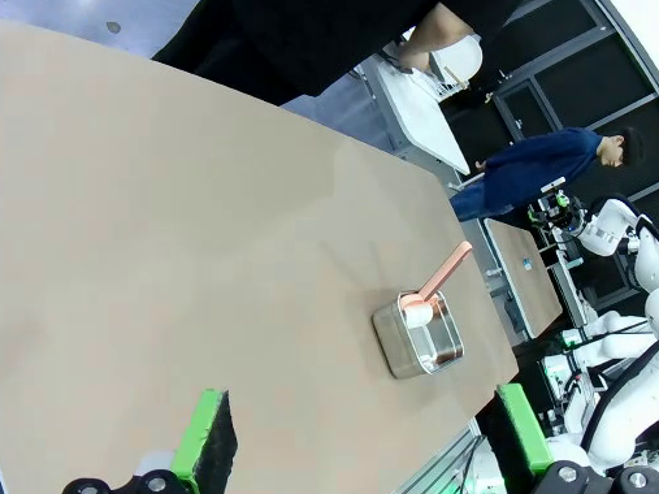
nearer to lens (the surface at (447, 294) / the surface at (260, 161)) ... the surface at (260, 161)
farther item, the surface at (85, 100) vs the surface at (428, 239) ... the surface at (428, 239)
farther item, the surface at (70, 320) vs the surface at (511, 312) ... the surface at (511, 312)
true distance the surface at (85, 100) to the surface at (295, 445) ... 415 mm
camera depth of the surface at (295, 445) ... 454 mm
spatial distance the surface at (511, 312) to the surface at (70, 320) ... 2151 mm
